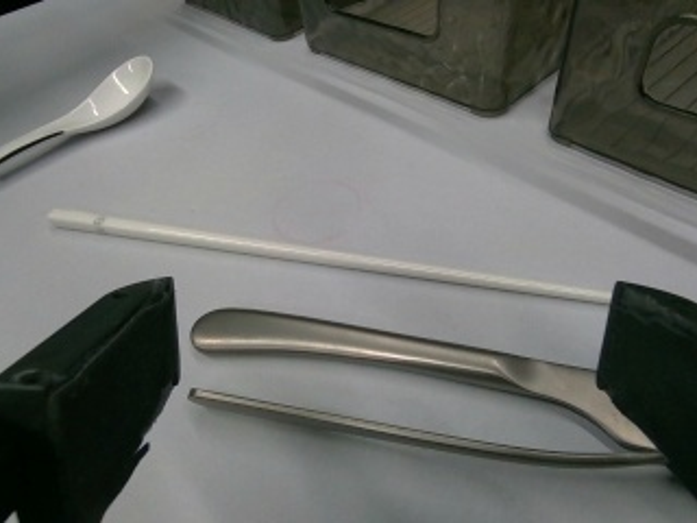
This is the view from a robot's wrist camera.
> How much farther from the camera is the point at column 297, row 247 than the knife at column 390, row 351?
3.9 centimeters
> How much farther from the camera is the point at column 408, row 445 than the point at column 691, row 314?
6.5 centimeters
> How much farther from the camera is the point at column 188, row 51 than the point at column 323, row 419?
19.3 centimeters
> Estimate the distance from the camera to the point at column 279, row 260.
19.4 centimeters
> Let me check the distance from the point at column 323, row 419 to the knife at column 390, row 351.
3.1 centimeters
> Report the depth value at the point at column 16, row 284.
20.8 centimeters
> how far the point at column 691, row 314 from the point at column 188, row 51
35.2 centimeters
